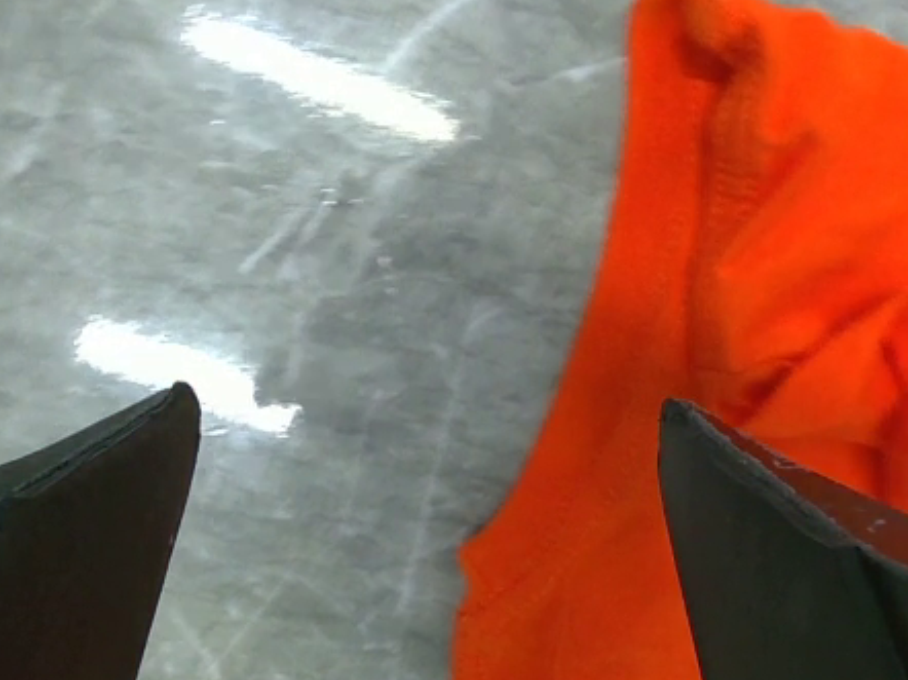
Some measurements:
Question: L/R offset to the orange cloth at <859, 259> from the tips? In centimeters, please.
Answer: Right by 11.6cm

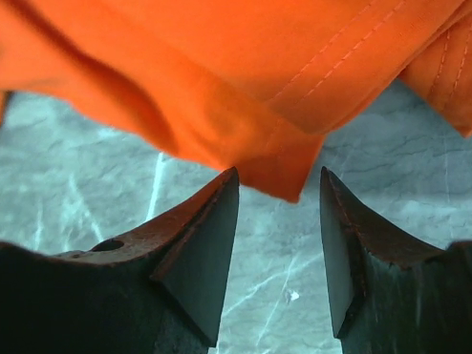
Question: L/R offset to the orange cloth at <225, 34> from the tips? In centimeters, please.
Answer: Left by 1.4cm

